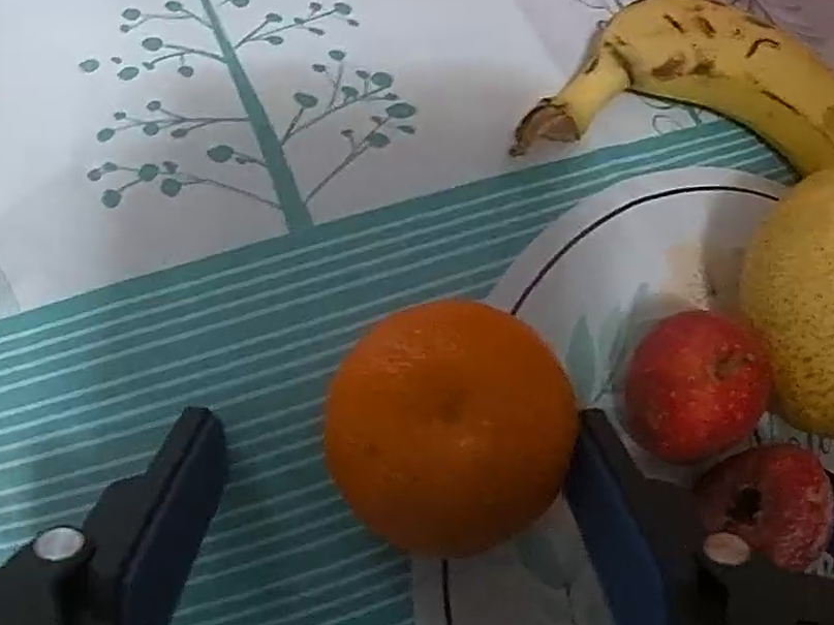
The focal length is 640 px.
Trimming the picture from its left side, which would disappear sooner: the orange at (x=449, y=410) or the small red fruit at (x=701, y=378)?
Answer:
The orange
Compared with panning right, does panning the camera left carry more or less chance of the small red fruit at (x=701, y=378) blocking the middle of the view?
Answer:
Less
